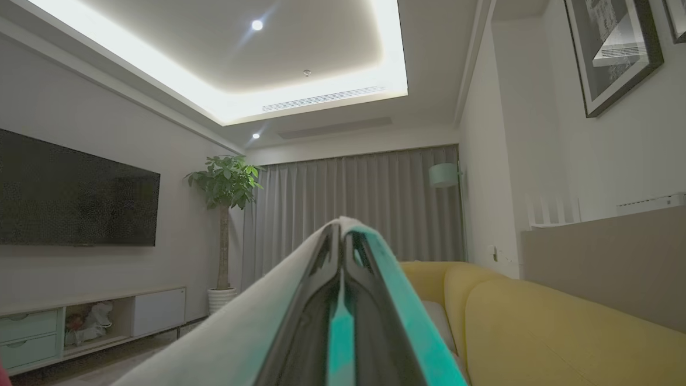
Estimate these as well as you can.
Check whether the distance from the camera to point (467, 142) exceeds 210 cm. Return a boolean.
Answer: true
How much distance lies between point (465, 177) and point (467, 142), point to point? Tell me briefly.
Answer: 39 cm or so.
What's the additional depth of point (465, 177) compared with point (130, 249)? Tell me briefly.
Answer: 61 cm.
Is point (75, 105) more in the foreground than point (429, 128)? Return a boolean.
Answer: true
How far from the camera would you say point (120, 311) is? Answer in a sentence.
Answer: The depth is 219 cm.
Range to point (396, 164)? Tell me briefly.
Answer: 388 cm from the camera.
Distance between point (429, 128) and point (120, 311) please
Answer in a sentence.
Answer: My estimate is 380 cm.
